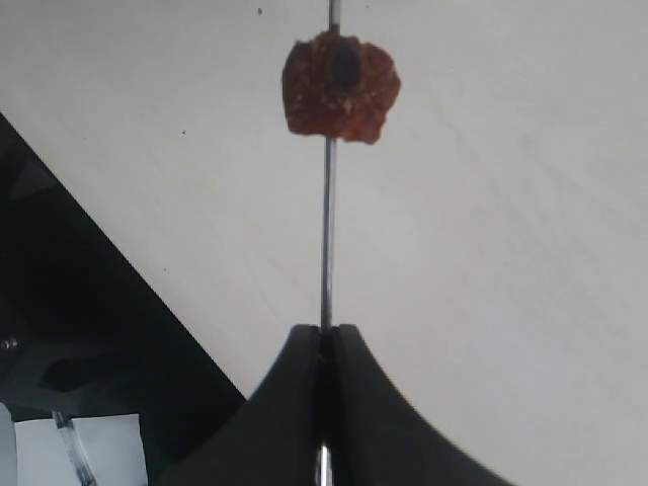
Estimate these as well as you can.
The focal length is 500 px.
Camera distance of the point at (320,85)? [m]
0.094 m
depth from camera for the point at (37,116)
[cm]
32.8 cm
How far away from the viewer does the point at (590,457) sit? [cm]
22.7 cm
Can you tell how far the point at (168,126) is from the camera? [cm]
29.1 cm
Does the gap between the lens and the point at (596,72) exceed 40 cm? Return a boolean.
false
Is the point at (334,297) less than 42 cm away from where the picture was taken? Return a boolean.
true
